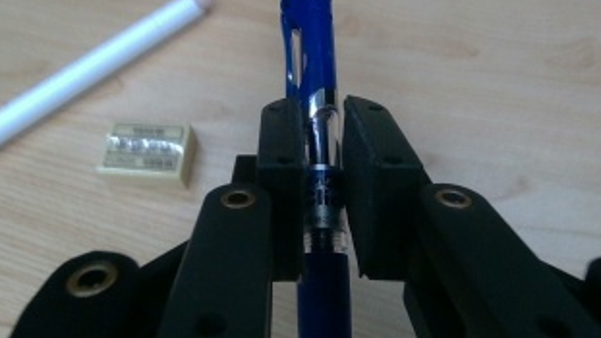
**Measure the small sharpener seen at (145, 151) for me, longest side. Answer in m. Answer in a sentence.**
Physically, the small sharpener seen at (145, 151) is about 0.033 m in length.

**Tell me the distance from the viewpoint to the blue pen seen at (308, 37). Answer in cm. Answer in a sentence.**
Along the camera's viewing axis, the blue pen seen at (308, 37) is 11.7 cm out.

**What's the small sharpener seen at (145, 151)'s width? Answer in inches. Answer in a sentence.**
The width of the small sharpener seen at (145, 151) is 0.9 in.

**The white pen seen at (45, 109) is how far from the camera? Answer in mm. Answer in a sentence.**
Seen from the camera, the white pen seen at (45, 109) lies at a depth of 174 mm.

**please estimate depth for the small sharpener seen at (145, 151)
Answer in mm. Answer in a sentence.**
From the viewpoint of this photo, the small sharpener seen at (145, 151) is 154 mm away.

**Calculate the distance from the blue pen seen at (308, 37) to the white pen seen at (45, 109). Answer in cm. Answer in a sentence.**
distance from the blue pen seen at (308, 37) to the white pen seen at (45, 109) is roughly 12.1 cm

